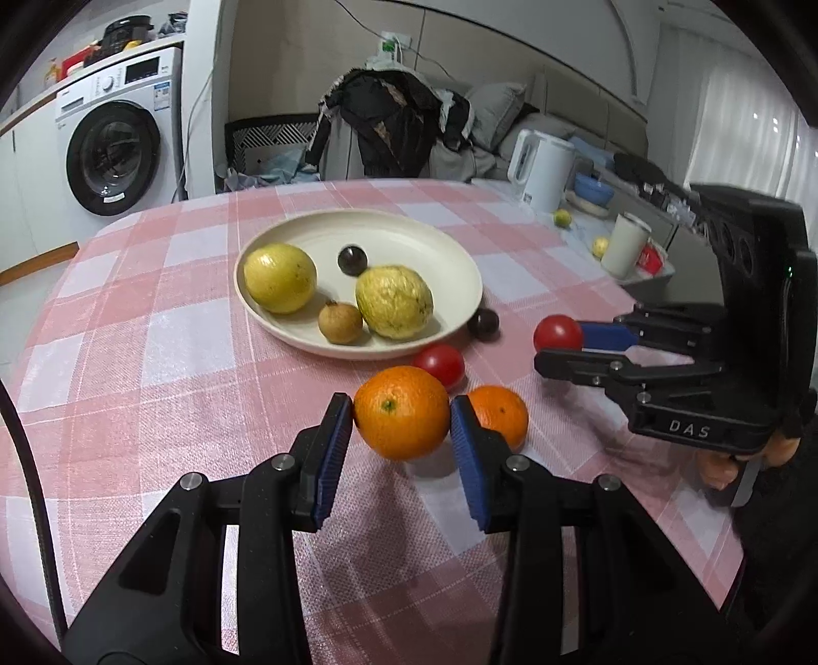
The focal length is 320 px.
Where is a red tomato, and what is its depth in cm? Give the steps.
Position in the image: (440, 363)
Opposite edges: (424, 349), (465, 380)
Apparent size = sqrt((465 - 424)^2 + (380 - 349)^2) = 51 px
Physical size: about 3.9 cm
Distance from the camera = focal length * physical size / apparent size = 320 * 3.9 / 51 = 24.5 cm
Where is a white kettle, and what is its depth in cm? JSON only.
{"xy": [542, 172], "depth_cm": 93.3}
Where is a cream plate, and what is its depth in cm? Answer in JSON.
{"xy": [409, 241], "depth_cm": 38.7}
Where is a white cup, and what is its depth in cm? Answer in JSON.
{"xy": [627, 246], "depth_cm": 65.0}
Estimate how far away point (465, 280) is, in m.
0.323
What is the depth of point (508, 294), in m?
0.354
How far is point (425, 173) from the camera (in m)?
1.486
